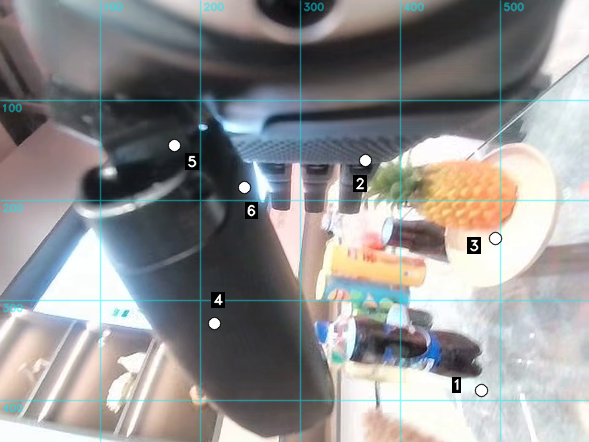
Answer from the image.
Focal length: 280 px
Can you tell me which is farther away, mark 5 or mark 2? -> mark 2
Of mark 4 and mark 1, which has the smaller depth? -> mark 4
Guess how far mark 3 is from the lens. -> 36.5cm
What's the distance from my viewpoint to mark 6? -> 6.8cm
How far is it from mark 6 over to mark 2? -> 4.0cm
